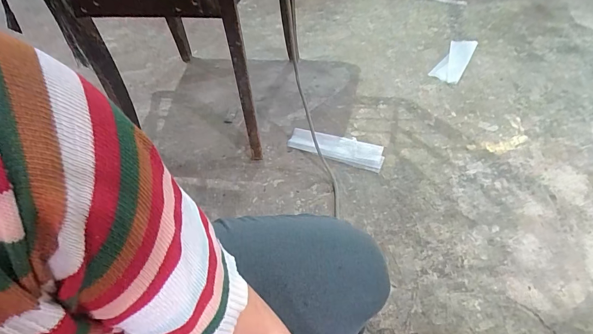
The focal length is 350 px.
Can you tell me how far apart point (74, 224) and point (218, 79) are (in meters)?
0.991

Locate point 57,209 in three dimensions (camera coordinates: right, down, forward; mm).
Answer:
(-93, 17, 138)

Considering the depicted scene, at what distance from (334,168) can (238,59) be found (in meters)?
0.349

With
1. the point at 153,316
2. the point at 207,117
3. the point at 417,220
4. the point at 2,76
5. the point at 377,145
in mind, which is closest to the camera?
the point at 2,76

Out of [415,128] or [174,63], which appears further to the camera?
[174,63]

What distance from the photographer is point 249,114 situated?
2.571 feet

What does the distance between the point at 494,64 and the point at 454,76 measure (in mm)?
149

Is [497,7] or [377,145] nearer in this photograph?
[377,145]

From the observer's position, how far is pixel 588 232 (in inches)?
28.12

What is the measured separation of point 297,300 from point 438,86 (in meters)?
0.913

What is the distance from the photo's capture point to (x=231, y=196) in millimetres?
823

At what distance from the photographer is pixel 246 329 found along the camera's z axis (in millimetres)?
283

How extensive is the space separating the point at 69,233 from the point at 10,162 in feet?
0.113

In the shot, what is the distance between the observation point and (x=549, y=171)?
2.689 ft

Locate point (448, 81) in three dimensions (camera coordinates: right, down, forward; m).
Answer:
(0.462, -0.259, 1.075)

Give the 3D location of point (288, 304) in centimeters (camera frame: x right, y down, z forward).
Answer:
(-0.8, 13.1, 33.8)

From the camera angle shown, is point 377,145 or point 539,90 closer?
point 377,145

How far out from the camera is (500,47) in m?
1.166

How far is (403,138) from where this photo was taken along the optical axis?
0.914m

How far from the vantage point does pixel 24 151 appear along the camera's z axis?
0.132 metres

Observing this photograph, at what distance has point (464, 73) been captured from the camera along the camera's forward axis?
1.084 meters

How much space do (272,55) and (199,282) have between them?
1010mm

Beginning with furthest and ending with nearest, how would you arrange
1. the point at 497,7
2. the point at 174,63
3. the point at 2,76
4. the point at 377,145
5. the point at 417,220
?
the point at 497,7 > the point at 174,63 > the point at 377,145 > the point at 417,220 > the point at 2,76
